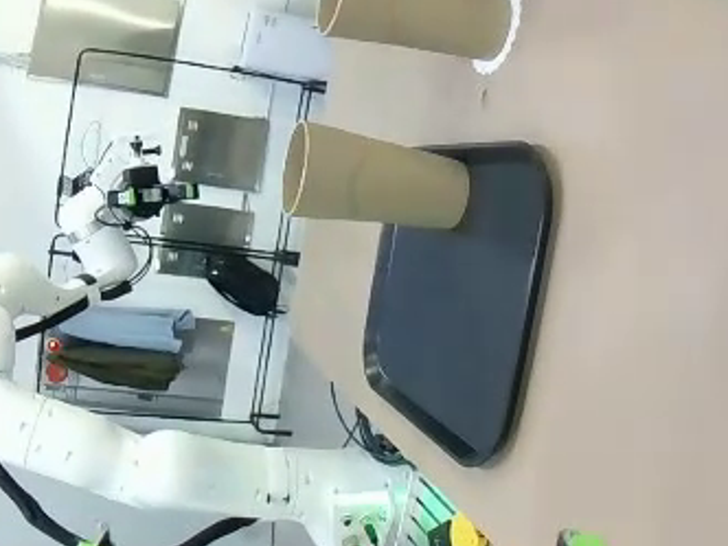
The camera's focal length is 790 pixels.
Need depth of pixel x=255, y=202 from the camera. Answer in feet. Around 14.0 ft.
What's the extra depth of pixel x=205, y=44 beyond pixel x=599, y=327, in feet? Around 12.1 ft.
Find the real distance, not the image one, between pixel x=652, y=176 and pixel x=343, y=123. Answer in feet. Around 2.4 ft.
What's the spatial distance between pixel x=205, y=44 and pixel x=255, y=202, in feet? Around 3.0 ft.
